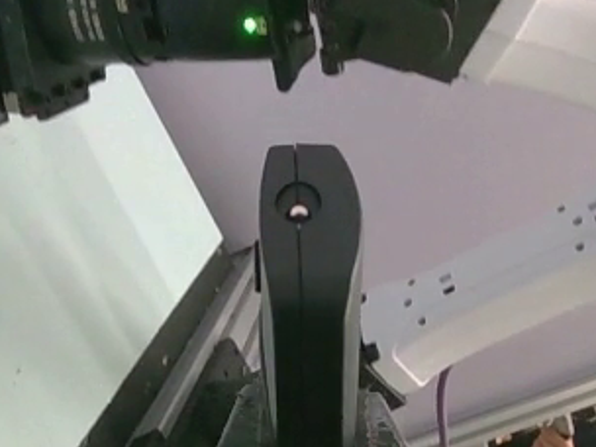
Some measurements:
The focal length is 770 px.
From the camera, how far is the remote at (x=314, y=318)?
about 9.1 cm
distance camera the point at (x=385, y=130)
about 80.4 cm
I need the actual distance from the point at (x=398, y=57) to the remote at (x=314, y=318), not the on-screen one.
about 25.6 cm
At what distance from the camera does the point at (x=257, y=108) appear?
about 81.2 cm
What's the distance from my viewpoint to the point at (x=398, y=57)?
about 32.9 cm
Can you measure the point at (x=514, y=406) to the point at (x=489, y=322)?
about 41.7 cm
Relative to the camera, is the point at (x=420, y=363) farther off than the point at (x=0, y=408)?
yes
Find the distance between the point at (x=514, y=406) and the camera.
about 85.8 cm
